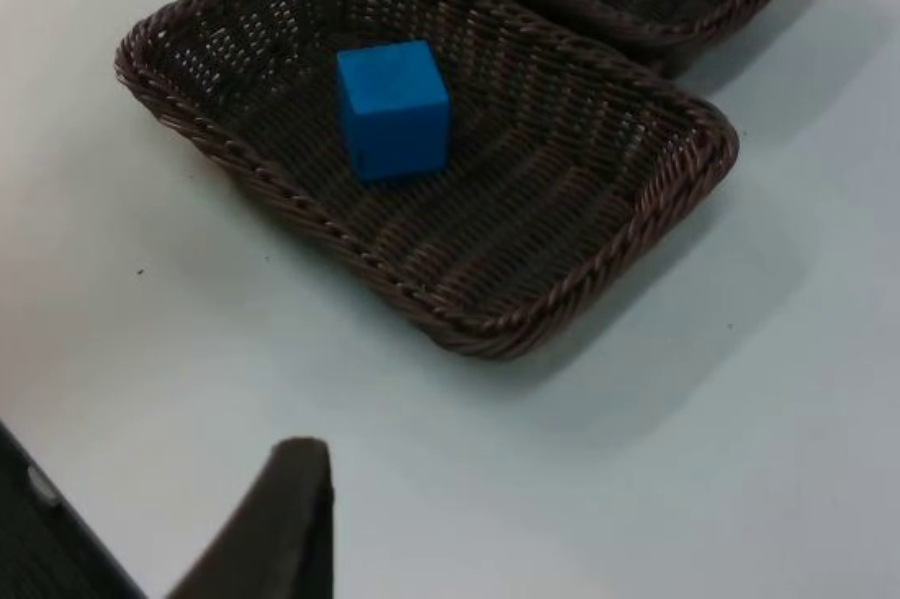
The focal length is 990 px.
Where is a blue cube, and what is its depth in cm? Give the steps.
Position in the image: (393, 107)
Endpoints: (384, 44), (404, 177)
Size in pixels = √((404 − 384)² + (177 − 44)²) = 134 px
Real size ≈ 7.0 cm
Depth = focal length × real size ÷ size in pixels = 990 × 7.0 ÷ 134 = 51.7 cm
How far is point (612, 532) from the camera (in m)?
0.413
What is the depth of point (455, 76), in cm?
58.2
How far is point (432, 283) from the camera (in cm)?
48.5
